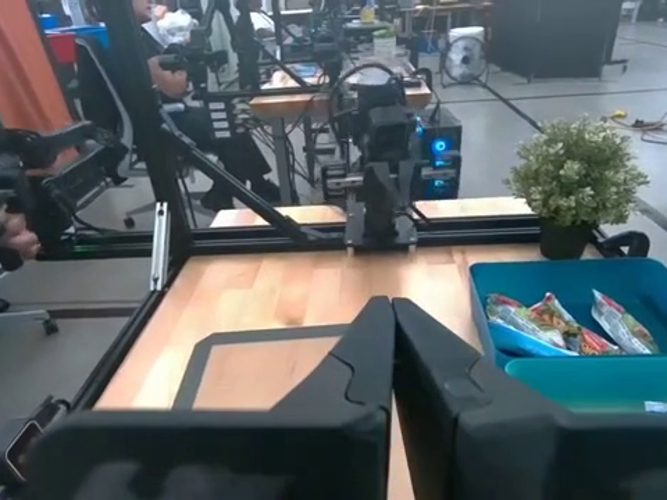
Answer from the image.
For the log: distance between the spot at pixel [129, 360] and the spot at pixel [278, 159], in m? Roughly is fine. 1.6 meters
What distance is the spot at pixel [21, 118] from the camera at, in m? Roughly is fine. 2.7 meters
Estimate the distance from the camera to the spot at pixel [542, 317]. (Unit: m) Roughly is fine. 0.6 meters
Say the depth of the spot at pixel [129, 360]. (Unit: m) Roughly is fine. 0.6 meters
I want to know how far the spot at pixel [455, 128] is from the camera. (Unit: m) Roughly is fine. 2.6 meters
